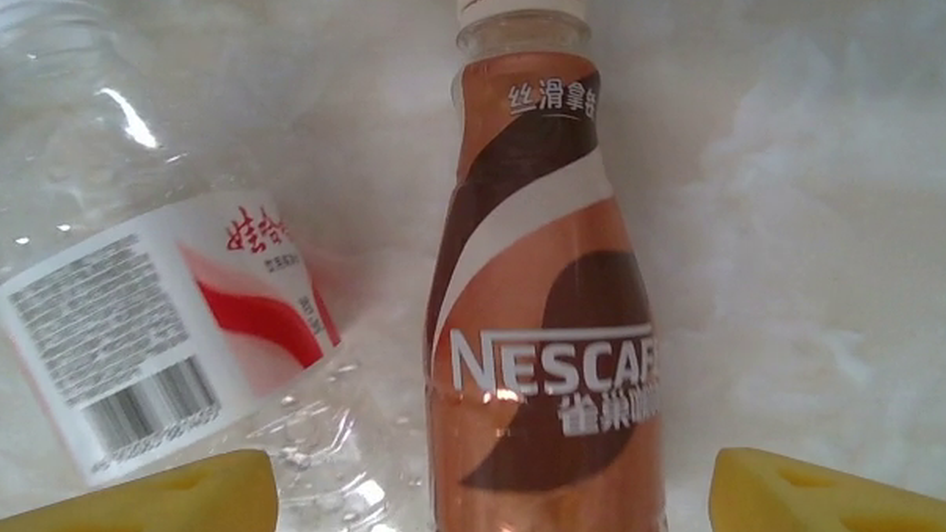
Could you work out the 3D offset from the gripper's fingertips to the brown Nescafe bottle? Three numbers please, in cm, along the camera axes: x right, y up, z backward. (1.1, 2.1, -3.2)
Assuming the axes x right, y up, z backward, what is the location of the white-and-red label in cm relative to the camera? (-6.9, -1.5, -12.9)
